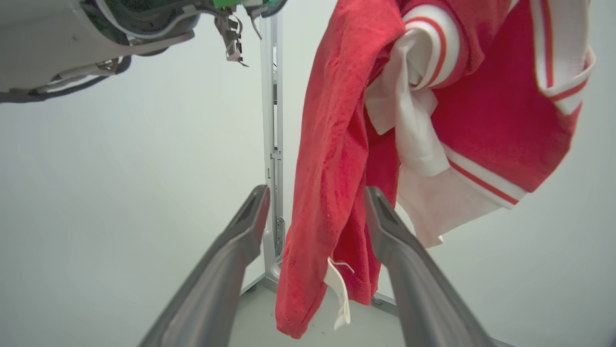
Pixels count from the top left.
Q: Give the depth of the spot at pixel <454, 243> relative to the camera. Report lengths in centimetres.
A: 61.4 cm.
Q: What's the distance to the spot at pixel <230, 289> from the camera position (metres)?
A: 0.066 m.
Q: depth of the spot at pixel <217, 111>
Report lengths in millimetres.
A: 600 mm.
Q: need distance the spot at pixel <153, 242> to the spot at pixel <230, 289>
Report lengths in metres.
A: 0.571 m.
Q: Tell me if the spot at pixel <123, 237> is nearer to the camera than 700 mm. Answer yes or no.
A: Yes.
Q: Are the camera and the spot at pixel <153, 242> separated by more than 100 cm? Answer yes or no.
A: No.
